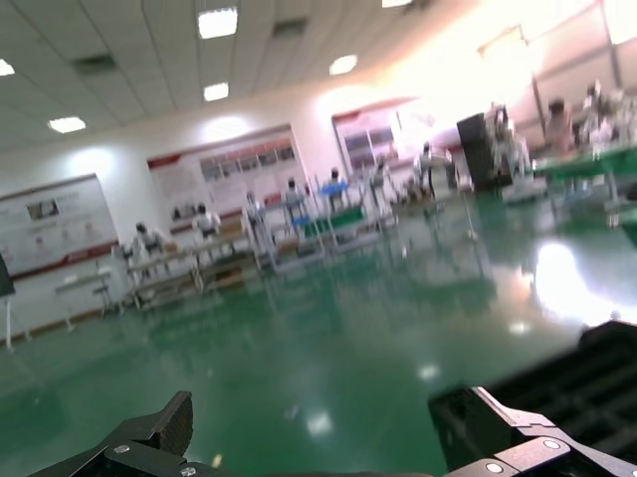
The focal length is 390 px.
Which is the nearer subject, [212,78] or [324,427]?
[324,427]

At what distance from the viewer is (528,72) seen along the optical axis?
699.3 cm

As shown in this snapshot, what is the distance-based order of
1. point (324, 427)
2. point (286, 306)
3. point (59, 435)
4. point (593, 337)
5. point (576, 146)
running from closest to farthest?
1. point (593, 337)
2. point (324, 427)
3. point (59, 435)
4. point (286, 306)
5. point (576, 146)

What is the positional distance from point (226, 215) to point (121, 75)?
2.849m

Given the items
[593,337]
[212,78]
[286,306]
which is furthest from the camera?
[212,78]

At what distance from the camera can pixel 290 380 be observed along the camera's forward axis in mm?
2694

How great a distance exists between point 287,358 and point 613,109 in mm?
5086

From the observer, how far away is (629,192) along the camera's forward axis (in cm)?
498.9

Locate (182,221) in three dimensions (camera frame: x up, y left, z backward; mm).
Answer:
(288, 2444, -7157)

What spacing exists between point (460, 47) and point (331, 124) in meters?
3.051

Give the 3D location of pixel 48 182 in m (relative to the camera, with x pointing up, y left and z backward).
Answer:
(0.954, 4.680, -6.759)

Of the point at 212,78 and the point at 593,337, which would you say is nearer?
the point at 593,337

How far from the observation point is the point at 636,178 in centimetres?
494.7

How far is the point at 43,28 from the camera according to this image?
4.084m

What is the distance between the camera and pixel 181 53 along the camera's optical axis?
5328mm

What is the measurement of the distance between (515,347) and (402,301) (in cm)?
140.3

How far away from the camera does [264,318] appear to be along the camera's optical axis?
4.297 meters

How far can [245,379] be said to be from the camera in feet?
9.585

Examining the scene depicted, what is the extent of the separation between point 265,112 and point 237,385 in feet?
19.134

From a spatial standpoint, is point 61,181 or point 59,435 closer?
point 59,435

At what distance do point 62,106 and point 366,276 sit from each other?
5.182m

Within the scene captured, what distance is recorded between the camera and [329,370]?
267.2 centimetres

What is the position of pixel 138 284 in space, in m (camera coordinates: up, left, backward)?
(-0.804, 2.968, -6.521)
